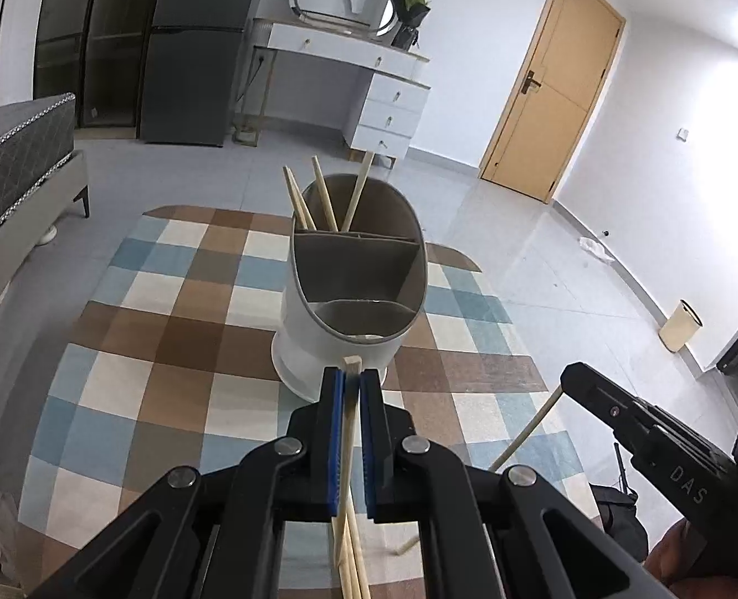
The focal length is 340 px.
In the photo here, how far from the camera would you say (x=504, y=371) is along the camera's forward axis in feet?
1.374

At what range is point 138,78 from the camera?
1.169 metres

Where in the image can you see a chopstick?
[347,450]

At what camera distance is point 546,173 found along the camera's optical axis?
8.801ft

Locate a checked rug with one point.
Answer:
(173, 341)

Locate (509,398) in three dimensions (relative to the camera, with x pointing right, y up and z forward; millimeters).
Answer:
(175, -122, 385)

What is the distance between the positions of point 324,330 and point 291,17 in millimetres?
2165

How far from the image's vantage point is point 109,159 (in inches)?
46.03

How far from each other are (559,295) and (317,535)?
1.589m

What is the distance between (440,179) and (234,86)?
4.669 feet

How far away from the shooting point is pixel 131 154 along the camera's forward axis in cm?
125.6

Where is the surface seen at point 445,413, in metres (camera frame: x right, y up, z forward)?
(0.082, -0.120, 0.341)

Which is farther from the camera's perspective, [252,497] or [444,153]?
[444,153]

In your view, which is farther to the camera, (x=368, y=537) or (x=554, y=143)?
(x=554, y=143)

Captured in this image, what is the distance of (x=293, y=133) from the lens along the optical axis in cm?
199.7

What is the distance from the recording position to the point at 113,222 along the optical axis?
87.9 centimetres

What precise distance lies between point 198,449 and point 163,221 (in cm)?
35.0

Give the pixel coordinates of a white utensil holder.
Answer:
(349, 284)

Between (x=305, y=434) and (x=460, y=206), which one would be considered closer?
(x=305, y=434)

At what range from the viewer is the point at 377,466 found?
2.77 inches
